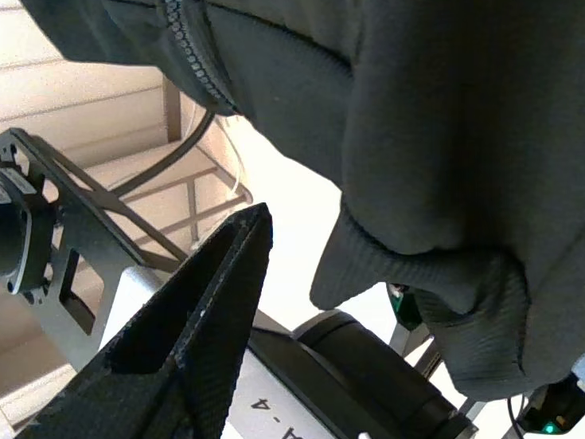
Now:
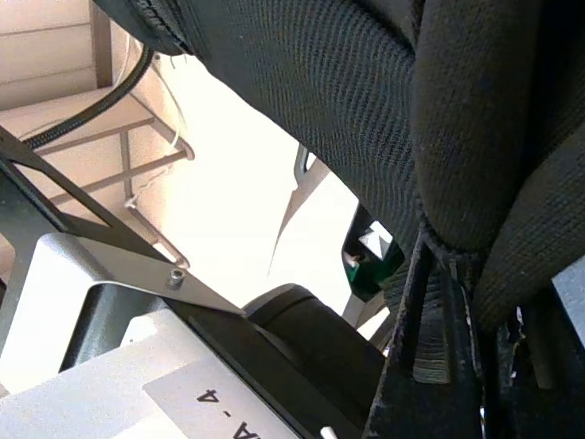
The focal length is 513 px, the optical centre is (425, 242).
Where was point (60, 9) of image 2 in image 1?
[138, 76]
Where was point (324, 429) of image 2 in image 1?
[361, 435]
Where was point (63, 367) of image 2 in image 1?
hidden
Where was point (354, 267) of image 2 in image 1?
[399, 297]
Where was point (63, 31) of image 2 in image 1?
[139, 95]
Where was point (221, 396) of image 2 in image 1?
[272, 404]
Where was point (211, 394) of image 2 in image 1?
[263, 402]
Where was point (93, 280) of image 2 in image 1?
hidden
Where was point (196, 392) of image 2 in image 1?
[250, 400]
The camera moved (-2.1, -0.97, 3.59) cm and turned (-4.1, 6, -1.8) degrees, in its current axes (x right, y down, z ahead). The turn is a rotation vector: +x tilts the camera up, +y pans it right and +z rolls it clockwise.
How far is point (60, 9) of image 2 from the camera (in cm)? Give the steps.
Match in image 1: (138, 76)
Lens distortion: small
With the camera's turn undone = (138, 76) rotated by (4.1, -6, 1.8) degrees = (60, 10)
Shift in y = 10 - 9 = 1 px, too small to triangulate
Estimated depth ~ 126.7 cm
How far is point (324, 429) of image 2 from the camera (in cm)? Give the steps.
Match in image 1: (361, 435)
Lens distortion: small
With the camera's turn undone = (361, 435) rotated by (4.1, -6, 1.8) degrees = (302, 394)
Shift in y = 394 - 429 = -35 px
Pixels from centre = 394 - 242 = 152 px
Depth = (focal length * move down - pixels from centre * move ahead) / shift = (513 * (-0.97) - 152 * 3.59) / (-35) = (-497.61 - 545.68) / (-35) = -1043.29 / (-35) = 29.8 cm
